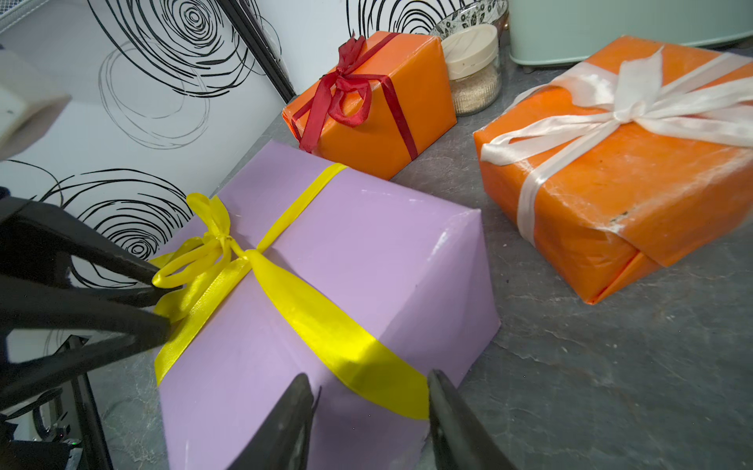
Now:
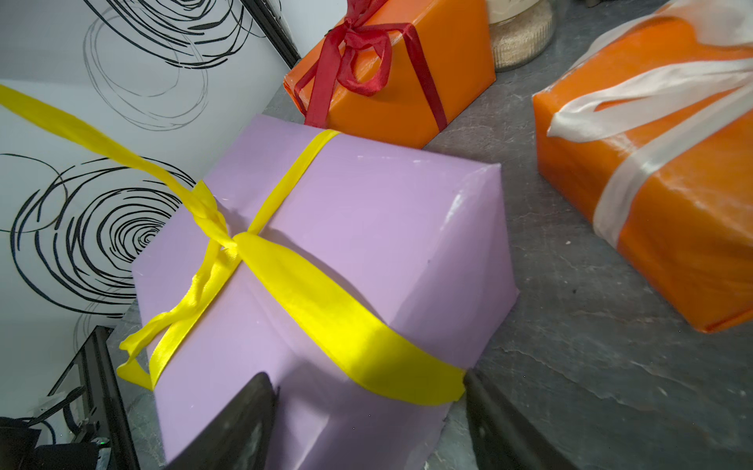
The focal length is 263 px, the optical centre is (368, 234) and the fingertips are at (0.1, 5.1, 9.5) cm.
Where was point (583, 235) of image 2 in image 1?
[515, 239]
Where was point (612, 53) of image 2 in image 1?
[524, 106]
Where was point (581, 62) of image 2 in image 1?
[505, 111]
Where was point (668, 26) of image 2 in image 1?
[557, 91]
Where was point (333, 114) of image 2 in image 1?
[323, 139]
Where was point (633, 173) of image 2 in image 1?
[532, 185]
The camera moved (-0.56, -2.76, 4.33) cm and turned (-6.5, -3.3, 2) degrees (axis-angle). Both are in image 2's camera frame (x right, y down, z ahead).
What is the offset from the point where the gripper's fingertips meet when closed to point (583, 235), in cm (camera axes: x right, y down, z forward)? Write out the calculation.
In image 1: (515, 239)
Lens distortion: small
With the camera's turn undone = (515, 239) rotated by (6.5, 3.3, -2) degrees = (536, 203)
Parallax in x = 536 - 583 = -47 px
Pixels from centre = 536 - 368 = 168 px
Depth = (focal length · move right - pixels from centre · move ahead) / parallax = (263 · (-0.56) - 168 · 4.33) / (-47) = (-147.28 - 727.44) / (-47) = -874.72 / (-47) = 18.6 cm
Right of the camera = (x - centre x) · depth / focal length = (583 - 368) · 18.6 / 263 = 15.2 cm
Down from the camera = (y - centre y) · depth / focal length = (235 - 234) · 18.6 / 263 = 0.1 cm
Offset = (right, down, depth) - fingertips = (15.2, 0.1, 18.6) - (0.1, 5.1, 9.5) = (15.1, -5.0, 9.1) cm
Between the fingers? no
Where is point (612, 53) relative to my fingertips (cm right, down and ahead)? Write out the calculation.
In image 1: (524, 106)
Lens distortion: small
With the camera's turn undone = (524, 106) rotated by (6.5, 3.3, -2) degrees = (551, 54)
Parallax in x = 551 - 612 = -61 px
Pixels from centre = 551 - 368 = 183 px
Depth = (focal length · move right - pixels from centre · move ahead) / parallax = (263 · (-0.56) - 183 · 4.33) / (-61) = (-147.28 - 792.39) / (-61) = -939.67 / (-61) = 15.4 cm
Right of the camera ≈ 14.3 cm
Down from the camera ≈ -9.9 cm
Offset = (right, down, depth) - fingertips = (14.3, -9.9, 15.4) - (0.1, 5.1, 9.5) = (14.2, -15.0, 5.9) cm
Between the fingers? no
